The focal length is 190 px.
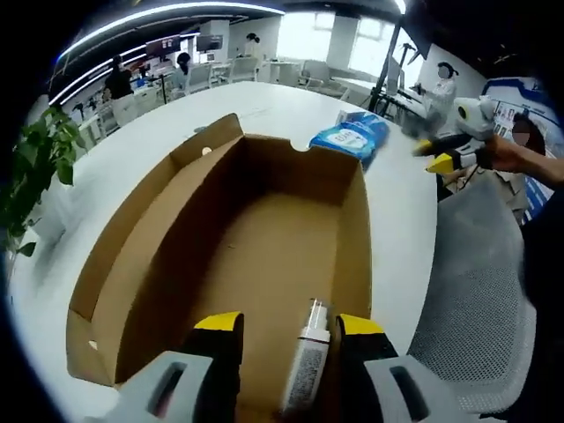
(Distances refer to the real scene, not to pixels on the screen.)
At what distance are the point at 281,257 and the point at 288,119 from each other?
0.434 metres

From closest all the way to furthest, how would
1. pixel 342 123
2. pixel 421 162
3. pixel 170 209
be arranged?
pixel 170 209 → pixel 342 123 → pixel 421 162

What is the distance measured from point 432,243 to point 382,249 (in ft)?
0.391

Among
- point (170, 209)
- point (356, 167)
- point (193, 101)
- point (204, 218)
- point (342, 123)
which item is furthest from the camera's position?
point (193, 101)

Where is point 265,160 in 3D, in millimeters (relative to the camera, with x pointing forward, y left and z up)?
(233, 33, 91)

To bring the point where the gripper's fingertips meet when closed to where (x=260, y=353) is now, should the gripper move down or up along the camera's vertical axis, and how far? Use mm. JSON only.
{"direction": "down", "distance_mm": 70}

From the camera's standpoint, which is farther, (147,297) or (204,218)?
(204,218)

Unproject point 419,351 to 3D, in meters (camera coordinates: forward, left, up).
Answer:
(0.157, -0.167, -0.157)

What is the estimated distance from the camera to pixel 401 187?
33.5 cm

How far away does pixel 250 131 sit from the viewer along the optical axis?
15.86 inches

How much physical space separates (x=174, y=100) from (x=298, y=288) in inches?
41.15

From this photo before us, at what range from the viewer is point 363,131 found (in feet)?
1.287

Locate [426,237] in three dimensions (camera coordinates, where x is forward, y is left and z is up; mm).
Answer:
(263, -240, -14)

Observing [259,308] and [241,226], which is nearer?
[259,308]

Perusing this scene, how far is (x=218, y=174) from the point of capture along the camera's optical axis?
0.592 ft

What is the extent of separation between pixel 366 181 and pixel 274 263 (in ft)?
0.777

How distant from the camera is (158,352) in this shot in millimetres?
102

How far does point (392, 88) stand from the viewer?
698mm

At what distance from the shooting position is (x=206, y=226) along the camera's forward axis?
0.182 metres

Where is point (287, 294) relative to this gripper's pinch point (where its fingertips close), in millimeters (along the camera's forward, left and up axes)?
(66, 0, -19)

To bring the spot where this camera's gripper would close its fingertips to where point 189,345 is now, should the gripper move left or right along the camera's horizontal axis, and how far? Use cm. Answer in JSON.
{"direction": "left", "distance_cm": 4.0}

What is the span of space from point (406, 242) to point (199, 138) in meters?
0.356

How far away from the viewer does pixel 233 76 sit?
195.9cm

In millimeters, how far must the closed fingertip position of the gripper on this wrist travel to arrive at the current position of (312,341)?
55

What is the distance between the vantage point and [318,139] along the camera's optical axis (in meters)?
0.329

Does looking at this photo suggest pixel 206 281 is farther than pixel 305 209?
No

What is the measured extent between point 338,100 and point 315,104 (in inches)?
8.28
